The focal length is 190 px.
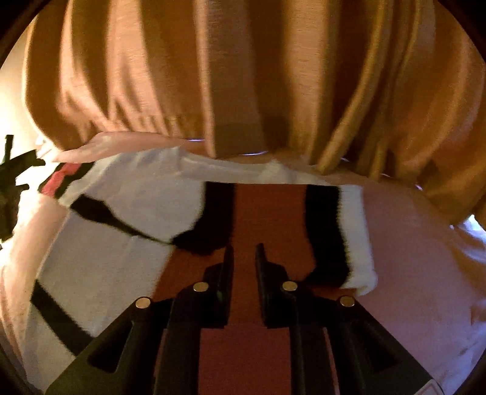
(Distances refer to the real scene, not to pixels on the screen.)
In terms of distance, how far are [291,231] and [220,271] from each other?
152 mm

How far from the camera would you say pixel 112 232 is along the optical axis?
218 mm

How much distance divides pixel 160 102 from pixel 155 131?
10.4 cm

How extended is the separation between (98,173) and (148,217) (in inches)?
8.38

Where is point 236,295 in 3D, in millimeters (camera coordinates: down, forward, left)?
(93, 174, 6)

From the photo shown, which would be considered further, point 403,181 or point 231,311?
point 403,181

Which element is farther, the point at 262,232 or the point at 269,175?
the point at 269,175

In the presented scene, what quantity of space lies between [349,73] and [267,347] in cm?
39.1

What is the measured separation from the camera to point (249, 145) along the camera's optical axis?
0.372 m

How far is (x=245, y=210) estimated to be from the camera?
252 mm

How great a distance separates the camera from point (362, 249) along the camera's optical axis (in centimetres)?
20.2

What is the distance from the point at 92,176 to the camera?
31.4 cm

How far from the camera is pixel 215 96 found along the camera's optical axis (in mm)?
283

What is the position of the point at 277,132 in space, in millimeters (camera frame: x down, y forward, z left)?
(-149, 370, -70)

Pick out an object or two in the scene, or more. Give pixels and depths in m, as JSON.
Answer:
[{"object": "sweater", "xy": [121, 274], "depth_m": 0.179}]

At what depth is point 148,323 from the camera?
0.055 m

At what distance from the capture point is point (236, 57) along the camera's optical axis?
23.8 cm

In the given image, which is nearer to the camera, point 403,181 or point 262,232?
point 262,232
